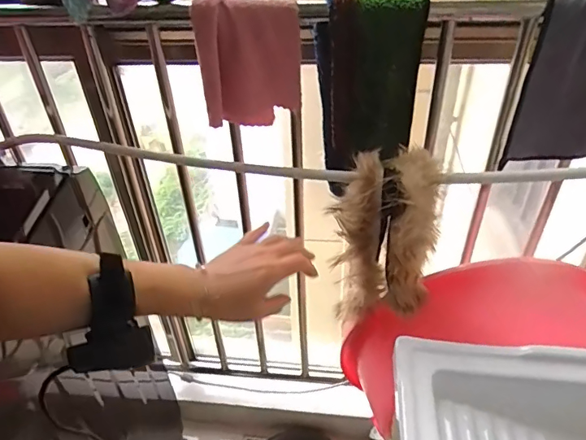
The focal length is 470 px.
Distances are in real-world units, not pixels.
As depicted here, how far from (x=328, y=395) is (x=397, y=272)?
2.248ft

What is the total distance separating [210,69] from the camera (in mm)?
782

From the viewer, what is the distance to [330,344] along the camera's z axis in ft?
5.867

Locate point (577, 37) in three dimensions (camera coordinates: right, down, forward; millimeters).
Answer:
(406, -261, 669)

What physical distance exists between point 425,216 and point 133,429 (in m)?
1.155

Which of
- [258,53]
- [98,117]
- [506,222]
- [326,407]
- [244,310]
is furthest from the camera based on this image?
[506,222]

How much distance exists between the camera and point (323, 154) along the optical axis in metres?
0.959

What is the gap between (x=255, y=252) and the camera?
51.4 centimetres

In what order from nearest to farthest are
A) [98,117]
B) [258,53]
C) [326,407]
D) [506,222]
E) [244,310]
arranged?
[244,310] → [258,53] → [98,117] → [326,407] → [506,222]

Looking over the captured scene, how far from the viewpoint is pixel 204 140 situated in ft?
6.825

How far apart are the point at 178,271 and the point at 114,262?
0.204 feet

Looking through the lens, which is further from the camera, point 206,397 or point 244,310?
point 206,397

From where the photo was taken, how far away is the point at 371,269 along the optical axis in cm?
81.7

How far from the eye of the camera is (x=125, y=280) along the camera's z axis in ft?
1.421

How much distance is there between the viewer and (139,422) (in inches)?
55.81

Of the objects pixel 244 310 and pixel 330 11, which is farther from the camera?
pixel 330 11

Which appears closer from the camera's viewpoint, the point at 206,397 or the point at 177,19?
the point at 177,19

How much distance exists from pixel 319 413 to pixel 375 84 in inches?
37.89

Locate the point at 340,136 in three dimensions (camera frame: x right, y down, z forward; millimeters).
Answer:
(88, -153, 856)

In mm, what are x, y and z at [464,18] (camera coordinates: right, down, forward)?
(258, -304, 701)

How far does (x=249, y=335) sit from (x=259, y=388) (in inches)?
14.68

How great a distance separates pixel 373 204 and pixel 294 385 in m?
0.807

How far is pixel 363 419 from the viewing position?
1314 mm
